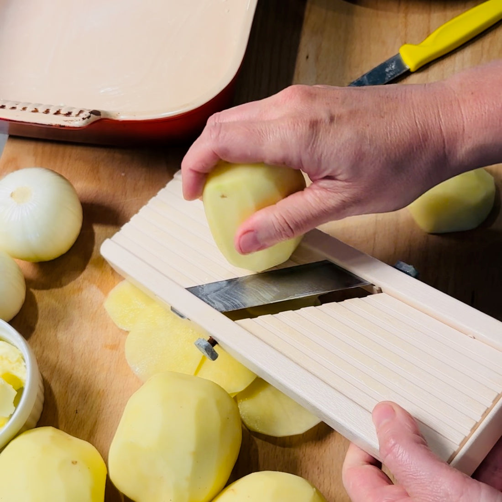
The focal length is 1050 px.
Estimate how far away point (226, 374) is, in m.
0.71
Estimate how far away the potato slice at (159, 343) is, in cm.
72.9
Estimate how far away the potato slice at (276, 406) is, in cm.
70.5
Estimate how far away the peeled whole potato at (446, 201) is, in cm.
74.1
